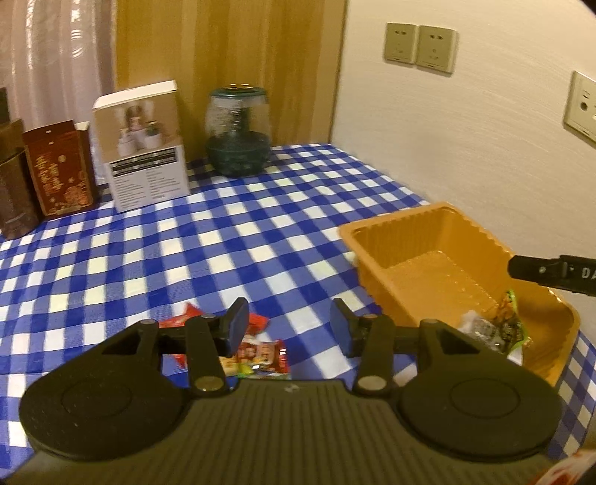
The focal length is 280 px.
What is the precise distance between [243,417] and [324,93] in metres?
0.693

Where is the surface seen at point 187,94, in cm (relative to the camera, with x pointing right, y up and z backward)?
(-20.1, 27.5, -46.9)

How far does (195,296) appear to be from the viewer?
0.938ft

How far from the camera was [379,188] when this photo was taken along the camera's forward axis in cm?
51.8

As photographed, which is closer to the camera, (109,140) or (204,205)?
(109,140)

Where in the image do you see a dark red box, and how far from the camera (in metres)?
(56, 166), 0.323 metres

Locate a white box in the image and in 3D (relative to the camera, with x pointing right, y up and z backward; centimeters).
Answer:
(143,146), at (-22.0, 13.5, -36.4)

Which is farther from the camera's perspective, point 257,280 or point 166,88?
point 166,88

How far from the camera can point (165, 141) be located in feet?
1.239

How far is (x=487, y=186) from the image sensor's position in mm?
372

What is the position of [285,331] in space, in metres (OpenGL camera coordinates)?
(-0.005, -0.093, -0.259)

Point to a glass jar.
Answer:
(238,134)

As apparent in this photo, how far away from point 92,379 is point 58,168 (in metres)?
0.452

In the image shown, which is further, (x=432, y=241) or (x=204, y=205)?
(x=204, y=205)

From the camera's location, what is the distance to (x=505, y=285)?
278mm

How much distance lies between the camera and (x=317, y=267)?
0.334 meters

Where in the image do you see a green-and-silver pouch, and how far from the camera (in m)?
(495, 328), 0.228 m

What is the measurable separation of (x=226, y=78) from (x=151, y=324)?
537mm

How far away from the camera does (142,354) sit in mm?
68

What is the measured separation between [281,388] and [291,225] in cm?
34.6

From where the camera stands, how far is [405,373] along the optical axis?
0.221 metres
